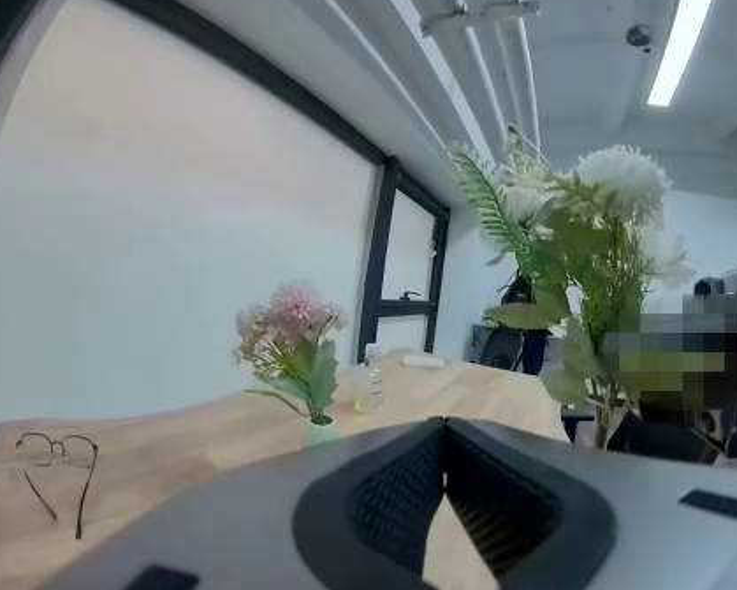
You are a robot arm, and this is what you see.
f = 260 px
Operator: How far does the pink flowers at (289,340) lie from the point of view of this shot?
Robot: Roughly 13.0 inches from the viewpoint.
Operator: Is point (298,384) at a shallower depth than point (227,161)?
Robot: Yes
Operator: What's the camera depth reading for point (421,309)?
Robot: I'd say 79.6 inches.
